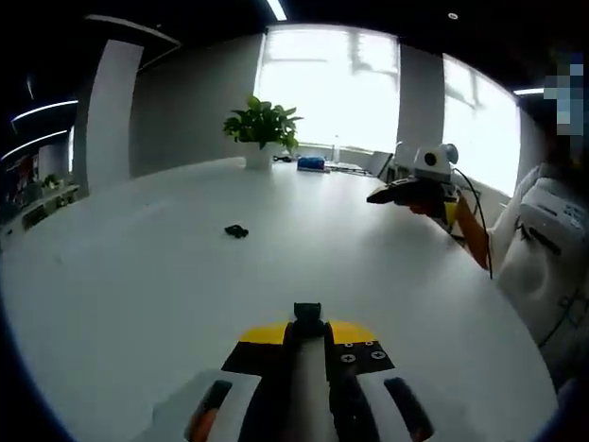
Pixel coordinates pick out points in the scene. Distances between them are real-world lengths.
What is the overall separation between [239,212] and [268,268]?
0.170 m

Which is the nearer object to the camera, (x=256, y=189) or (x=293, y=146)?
(x=256, y=189)

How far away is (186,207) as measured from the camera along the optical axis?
0.359m

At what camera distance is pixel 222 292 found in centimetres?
15.7

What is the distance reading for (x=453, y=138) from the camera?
1750mm

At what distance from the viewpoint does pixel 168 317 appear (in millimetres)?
120

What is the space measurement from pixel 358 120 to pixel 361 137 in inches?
8.14

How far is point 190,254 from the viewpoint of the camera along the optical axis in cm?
20.6

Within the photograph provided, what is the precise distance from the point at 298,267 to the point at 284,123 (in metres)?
0.816

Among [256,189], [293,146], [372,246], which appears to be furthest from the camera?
[293,146]

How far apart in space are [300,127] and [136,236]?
225.1 cm

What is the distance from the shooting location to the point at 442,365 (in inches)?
3.26

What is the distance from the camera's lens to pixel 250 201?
40.6 centimetres

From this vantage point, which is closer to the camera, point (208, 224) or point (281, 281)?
point (281, 281)

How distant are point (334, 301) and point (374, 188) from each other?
59.0 cm

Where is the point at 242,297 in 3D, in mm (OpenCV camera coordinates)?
(-43, 63, 153)

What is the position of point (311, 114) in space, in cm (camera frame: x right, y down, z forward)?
(18.5, -123.3, 209.0)

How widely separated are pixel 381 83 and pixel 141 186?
246.4 centimetres

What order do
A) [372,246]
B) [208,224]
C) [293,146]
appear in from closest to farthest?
[372,246], [208,224], [293,146]

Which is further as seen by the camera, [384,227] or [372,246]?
[384,227]

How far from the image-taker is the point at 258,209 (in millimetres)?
365

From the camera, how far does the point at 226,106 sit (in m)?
2.122

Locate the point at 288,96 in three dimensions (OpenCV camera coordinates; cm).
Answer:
(-8.0, -147.2, 205.1)
